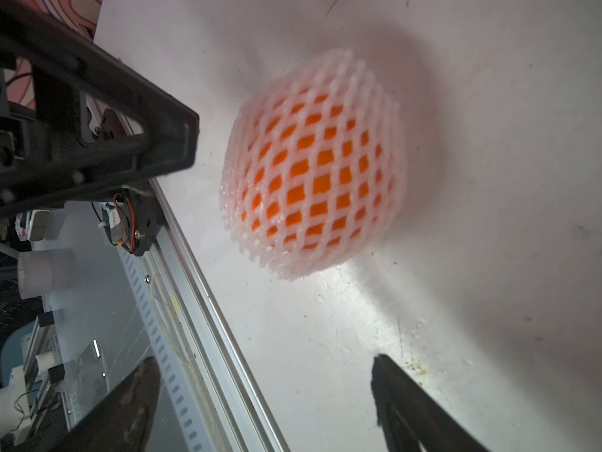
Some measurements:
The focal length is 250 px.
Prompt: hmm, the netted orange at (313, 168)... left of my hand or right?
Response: Right.

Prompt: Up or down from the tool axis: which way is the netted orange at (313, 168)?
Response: Up.

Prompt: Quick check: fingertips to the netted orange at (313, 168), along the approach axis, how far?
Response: About 3.2 centimetres.

